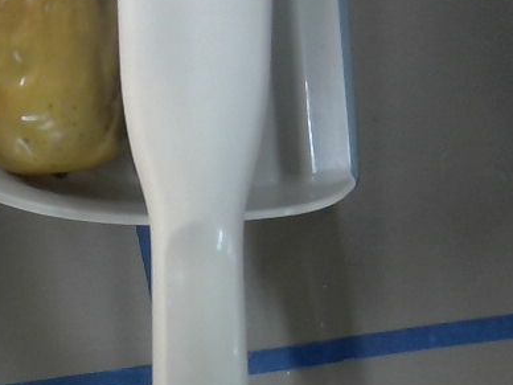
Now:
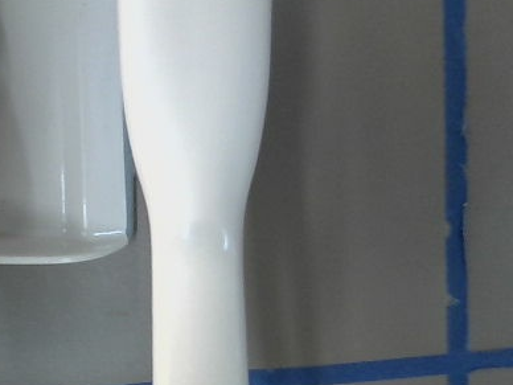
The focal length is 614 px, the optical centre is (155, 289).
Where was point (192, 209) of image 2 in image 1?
moved
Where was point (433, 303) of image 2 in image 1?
out of view
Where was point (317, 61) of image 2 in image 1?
out of view
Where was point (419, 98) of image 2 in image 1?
out of view
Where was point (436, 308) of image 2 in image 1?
out of view
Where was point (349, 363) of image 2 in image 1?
out of view
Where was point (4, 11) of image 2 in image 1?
out of view
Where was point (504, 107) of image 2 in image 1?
out of view
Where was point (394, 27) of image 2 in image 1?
out of view
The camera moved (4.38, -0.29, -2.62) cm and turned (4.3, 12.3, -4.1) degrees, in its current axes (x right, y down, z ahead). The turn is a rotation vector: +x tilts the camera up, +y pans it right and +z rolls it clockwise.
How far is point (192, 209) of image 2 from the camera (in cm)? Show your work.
Match in image 1: it moved, so can't triangulate
Estimated depth ≈ 14.9 cm
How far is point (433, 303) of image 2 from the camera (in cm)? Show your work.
Match in image 1: out of view, so can't triangulate
Estimated depth ≈ 27.8 cm
